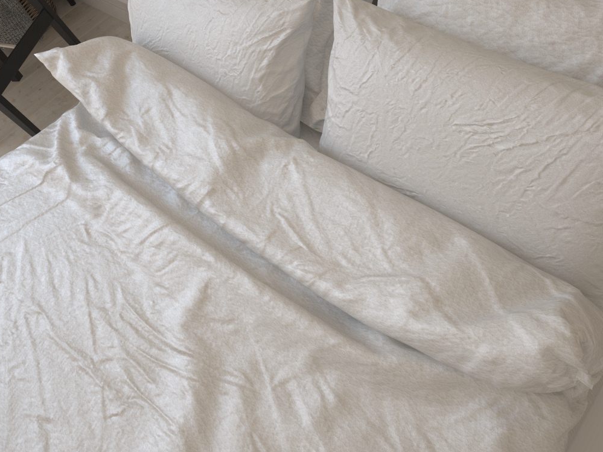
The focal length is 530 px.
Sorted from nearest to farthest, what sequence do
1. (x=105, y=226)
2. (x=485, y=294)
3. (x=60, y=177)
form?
(x=485, y=294)
(x=105, y=226)
(x=60, y=177)

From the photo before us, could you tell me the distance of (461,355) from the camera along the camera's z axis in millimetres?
635

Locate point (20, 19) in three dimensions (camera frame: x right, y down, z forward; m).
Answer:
(-1.13, -0.83, 2.08)

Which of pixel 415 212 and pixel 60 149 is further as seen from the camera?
pixel 60 149

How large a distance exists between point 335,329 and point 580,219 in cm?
34

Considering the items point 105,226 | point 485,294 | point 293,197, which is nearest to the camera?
point 485,294

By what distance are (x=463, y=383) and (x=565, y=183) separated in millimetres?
277

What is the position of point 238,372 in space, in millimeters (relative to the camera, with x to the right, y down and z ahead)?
(-89, 206, 780)

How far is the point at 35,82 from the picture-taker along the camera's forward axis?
2081 mm

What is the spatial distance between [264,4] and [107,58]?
364 millimetres

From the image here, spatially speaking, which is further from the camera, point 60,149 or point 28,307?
point 60,149

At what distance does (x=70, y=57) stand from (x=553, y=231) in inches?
36.9

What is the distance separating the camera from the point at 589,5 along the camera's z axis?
0.67 m

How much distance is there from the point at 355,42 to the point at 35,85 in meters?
1.74

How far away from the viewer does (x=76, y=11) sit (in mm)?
2301

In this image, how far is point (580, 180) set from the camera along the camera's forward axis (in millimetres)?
638

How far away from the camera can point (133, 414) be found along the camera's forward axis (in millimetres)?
794

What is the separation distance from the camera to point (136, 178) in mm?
1026

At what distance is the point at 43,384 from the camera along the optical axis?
0.85m

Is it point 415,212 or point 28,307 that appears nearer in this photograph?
point 415,212

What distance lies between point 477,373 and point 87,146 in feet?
2.77

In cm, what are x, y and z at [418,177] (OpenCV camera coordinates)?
(17, -7, 79)

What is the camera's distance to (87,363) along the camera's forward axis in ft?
2.79
